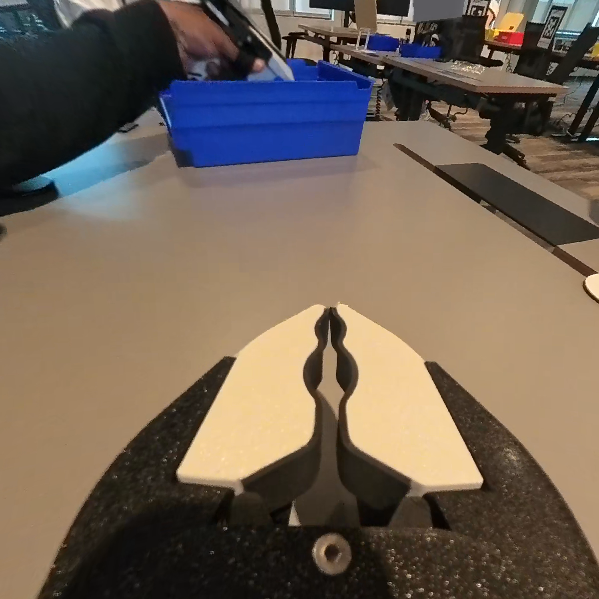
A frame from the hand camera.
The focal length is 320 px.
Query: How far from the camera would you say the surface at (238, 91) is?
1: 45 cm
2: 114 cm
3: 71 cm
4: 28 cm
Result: 1
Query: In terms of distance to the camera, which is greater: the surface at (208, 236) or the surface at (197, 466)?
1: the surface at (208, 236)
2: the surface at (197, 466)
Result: 1
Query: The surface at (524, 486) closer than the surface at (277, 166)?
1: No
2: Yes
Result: 2
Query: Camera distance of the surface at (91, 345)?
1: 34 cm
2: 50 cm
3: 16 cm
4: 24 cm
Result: 4
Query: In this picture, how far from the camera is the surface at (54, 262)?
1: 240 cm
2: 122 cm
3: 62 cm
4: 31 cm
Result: 4
